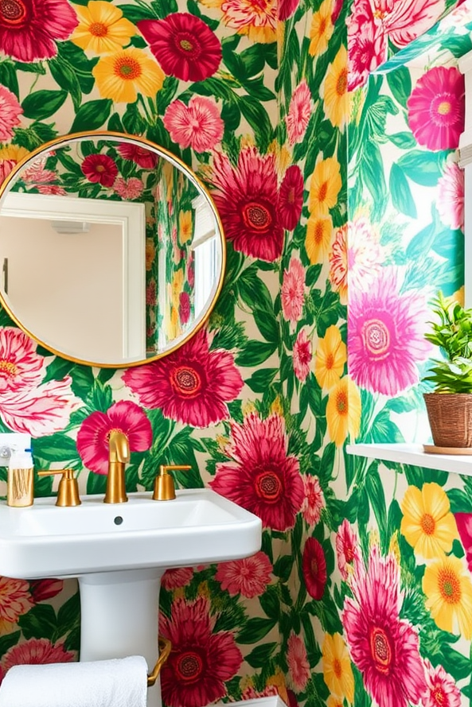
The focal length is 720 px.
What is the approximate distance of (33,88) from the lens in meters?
2.09

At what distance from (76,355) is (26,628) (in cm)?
77

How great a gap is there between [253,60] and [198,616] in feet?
5.50

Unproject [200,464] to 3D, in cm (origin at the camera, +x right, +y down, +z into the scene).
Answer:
(-10, 33, 213)

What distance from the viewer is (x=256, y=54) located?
7.50 ft

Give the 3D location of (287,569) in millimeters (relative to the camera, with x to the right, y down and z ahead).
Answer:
(156, 654, 2121)

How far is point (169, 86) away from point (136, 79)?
96mm

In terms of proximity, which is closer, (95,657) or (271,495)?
(95,657)

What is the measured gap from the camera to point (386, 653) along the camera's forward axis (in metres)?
1.51

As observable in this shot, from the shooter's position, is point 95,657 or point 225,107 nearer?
point 95,657

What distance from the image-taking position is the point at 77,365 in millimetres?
2051

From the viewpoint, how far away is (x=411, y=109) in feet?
5.59

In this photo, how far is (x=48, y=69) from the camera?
2.10 meters

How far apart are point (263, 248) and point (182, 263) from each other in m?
0.27

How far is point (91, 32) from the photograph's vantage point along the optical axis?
2.15 metres

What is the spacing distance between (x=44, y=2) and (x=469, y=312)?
1473 millimetres

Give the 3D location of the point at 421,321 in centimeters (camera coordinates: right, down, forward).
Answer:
(42, -7, 165)

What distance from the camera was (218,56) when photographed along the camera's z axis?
225 cm

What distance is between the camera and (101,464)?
205cm

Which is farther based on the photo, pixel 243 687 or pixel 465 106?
pixel 243 687

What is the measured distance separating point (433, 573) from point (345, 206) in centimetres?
87
